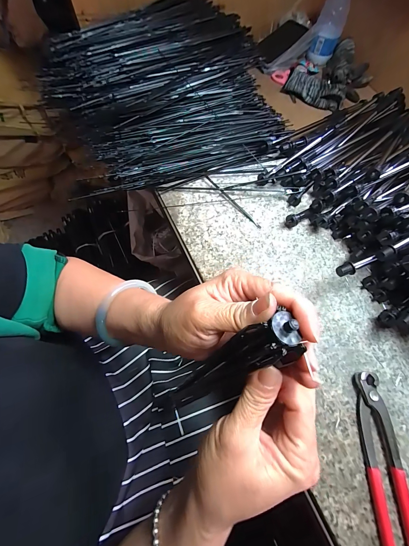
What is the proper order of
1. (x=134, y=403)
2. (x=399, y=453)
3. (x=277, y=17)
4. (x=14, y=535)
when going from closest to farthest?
(x=14, y=535) → (x=399, y=453) → (x=134, y=403) → (x=277, y=17)

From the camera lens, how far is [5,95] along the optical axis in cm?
84.8

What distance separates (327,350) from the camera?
1.063 ft

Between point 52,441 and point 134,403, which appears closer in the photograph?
point 52,441

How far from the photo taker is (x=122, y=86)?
0.416m

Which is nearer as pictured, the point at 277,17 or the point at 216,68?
the point at 216,68

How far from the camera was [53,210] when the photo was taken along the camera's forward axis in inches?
53.45

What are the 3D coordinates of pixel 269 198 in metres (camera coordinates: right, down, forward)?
(0.110, -0.126, 0.413)

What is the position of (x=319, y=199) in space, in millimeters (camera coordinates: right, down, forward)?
(177, -113, 373)

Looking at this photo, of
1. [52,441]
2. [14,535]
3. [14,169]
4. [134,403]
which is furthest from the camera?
[14,169]

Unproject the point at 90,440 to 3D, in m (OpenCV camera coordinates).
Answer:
(-0.117, 0.172, 0.275)

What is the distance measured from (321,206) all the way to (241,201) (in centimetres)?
12.5

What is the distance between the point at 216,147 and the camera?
1.411 ft

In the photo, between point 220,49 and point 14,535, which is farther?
point 220,49

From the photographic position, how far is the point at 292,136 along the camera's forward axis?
0.451m

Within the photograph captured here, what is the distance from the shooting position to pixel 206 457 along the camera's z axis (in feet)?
0.541

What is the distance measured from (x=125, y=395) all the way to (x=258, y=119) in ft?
1.725

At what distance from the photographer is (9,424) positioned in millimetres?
204

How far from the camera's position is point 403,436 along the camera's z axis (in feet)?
0.951

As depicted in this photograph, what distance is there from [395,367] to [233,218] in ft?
0.979

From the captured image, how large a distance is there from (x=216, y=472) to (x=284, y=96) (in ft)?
2.251

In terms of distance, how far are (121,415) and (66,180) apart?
4.184ft

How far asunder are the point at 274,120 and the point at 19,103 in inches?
36.71
